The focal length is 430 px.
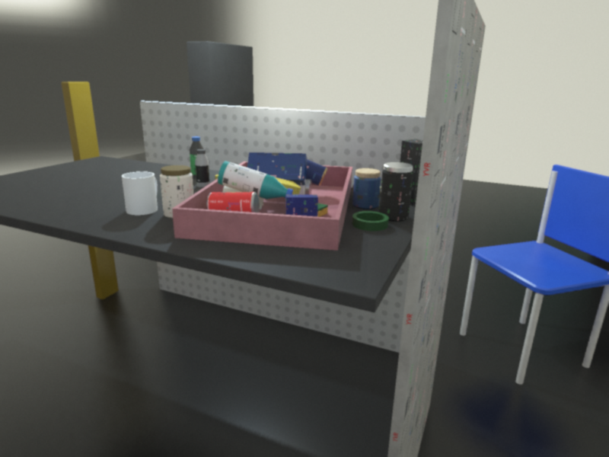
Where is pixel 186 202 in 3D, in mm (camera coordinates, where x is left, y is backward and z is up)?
(297, -1085, 64)

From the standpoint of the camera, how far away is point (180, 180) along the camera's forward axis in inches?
45.32

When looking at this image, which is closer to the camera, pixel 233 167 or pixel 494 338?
pixel 233 167

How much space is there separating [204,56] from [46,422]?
78.63 inches

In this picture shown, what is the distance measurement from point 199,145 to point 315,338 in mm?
1095

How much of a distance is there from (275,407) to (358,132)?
115.9 centimetres

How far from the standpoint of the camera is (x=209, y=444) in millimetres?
1509

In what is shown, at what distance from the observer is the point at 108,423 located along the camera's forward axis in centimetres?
159.1

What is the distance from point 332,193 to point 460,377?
1048 millimetres

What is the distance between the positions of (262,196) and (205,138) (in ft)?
3.491

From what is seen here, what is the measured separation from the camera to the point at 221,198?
1.080 meters

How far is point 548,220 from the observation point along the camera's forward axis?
82.06 inches

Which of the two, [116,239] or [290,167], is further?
[290,167]

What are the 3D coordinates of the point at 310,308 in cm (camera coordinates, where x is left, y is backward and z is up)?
(-2.9, -216.4, -40.1)

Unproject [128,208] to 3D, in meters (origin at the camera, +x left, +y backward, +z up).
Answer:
(0.498, -1.215, 0.057)

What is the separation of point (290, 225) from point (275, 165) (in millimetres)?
404

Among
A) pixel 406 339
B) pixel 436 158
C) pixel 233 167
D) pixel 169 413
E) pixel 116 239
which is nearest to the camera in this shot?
pixel 436 158

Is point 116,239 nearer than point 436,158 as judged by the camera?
No

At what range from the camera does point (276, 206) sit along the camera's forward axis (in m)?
1.311

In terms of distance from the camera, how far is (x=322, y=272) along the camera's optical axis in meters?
0.886

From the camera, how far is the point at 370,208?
1299 millimetres

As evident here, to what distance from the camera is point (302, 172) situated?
132.9 cm

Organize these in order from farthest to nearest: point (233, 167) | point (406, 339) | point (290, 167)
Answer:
point (290, 167), point (233, 167), point (406, 339)
